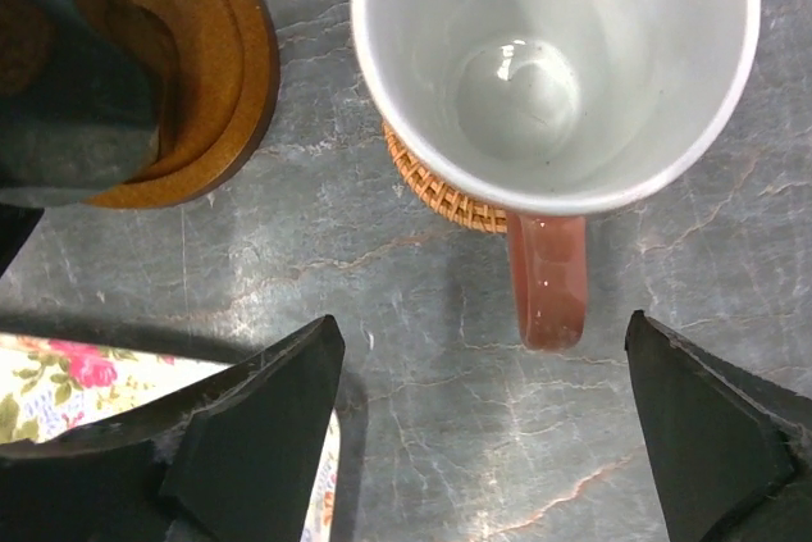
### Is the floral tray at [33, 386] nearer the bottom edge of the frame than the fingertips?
yes

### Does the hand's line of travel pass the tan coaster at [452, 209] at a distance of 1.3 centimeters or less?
no

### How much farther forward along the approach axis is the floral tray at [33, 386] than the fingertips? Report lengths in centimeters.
~1.6 centimeters

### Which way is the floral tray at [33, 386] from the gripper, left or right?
left

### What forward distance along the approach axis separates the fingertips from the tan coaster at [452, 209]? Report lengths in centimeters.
~7.0 centimeters

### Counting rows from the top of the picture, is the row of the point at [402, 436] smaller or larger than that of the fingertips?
larger

